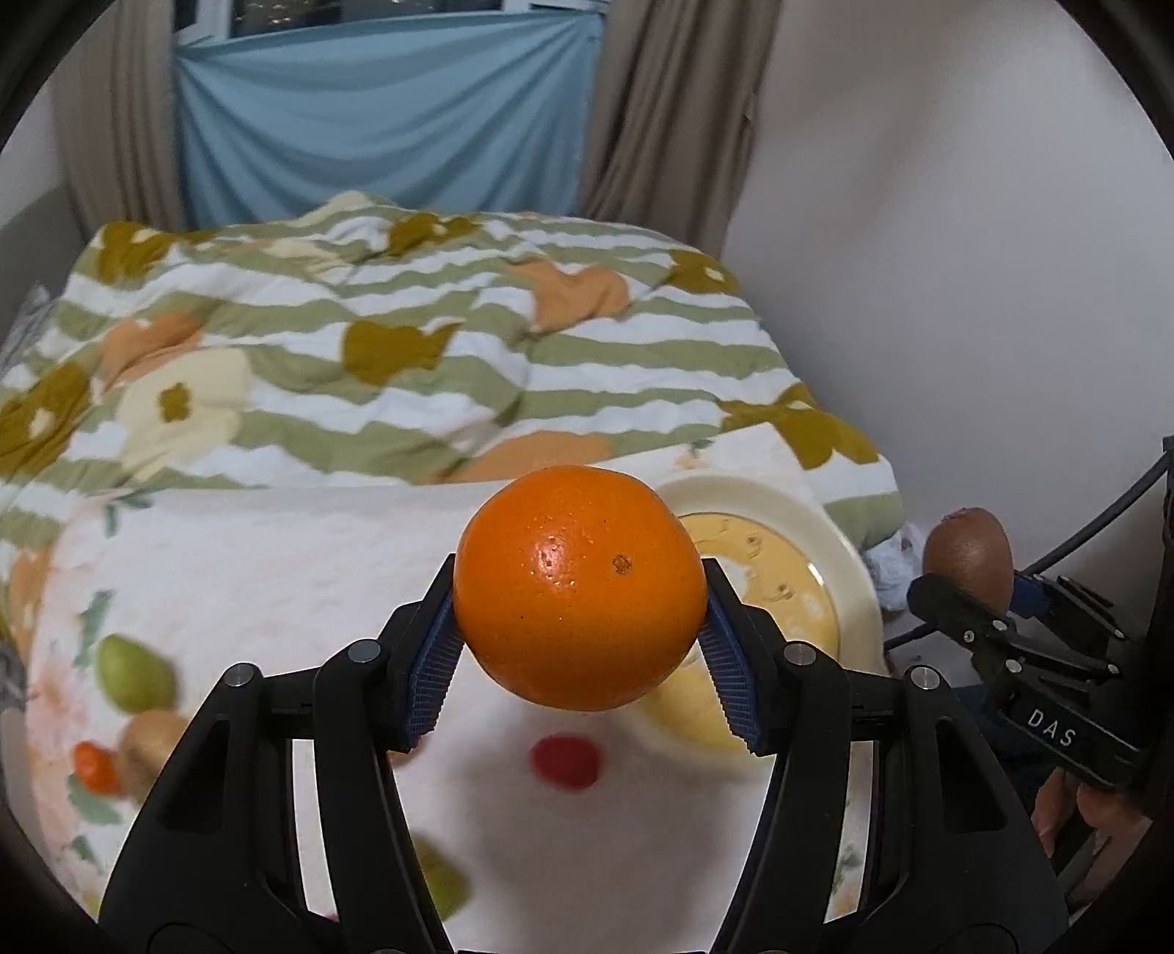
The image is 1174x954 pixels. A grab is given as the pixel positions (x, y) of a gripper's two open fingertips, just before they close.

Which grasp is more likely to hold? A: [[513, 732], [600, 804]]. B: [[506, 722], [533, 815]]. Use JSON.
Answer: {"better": "A", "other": "slips"}

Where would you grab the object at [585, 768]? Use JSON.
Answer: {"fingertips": [[554, 716], [575, 808]]}

